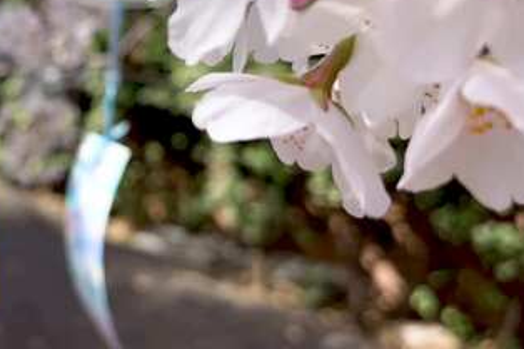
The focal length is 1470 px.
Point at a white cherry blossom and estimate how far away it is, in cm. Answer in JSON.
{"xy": [292, 132], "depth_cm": 21.6}
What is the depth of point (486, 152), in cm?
20.1
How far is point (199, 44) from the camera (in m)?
0.205
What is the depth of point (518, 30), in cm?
19.1
